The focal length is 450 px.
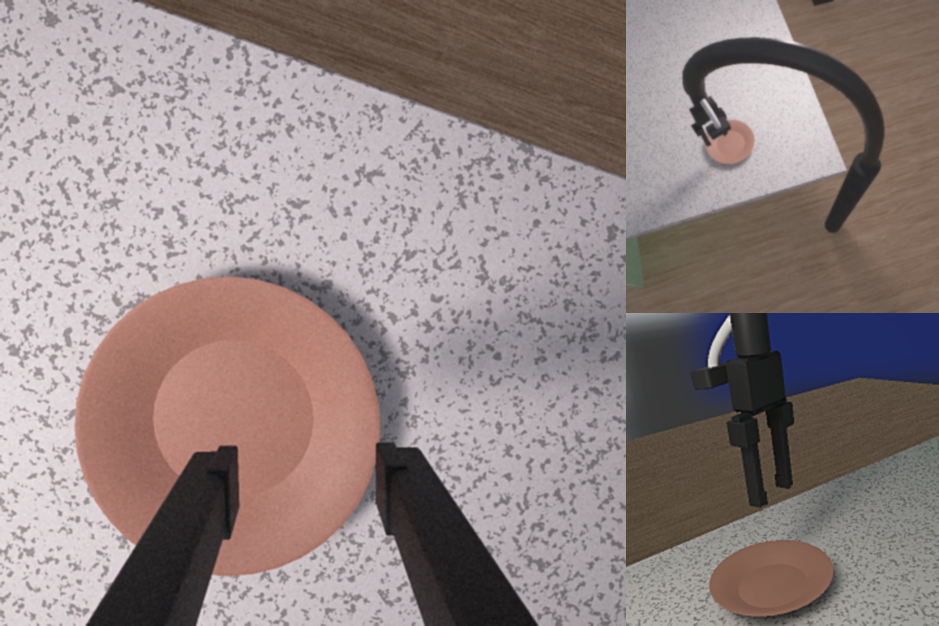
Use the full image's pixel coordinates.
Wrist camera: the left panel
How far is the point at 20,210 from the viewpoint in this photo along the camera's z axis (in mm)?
252

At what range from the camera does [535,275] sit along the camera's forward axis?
26.1 centimetres

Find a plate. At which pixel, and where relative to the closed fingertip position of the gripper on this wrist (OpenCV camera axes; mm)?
(226,392), offset (-48, -8, 109)

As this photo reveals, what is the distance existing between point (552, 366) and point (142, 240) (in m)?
0.250

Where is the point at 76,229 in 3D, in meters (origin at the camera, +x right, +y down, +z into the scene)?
(-0.134, -0.047, 0.253)

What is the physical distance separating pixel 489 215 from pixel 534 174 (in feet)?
0.113

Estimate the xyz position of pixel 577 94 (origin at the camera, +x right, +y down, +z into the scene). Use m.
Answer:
(0.673, -0.556, 1.138)

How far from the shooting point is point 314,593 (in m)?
0.269

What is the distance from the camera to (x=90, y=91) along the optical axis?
0.249 meters

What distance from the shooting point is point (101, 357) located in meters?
0.237

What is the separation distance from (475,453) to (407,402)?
0.051 m

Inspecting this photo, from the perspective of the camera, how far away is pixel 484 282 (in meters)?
0.260

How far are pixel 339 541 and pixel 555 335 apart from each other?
0.580ft

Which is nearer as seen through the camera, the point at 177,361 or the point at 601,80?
the point at 177,361

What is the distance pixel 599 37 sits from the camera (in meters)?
1.131

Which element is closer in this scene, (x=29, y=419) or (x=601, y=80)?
(x=29, y=419)

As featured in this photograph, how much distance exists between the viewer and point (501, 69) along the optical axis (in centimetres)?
113.0
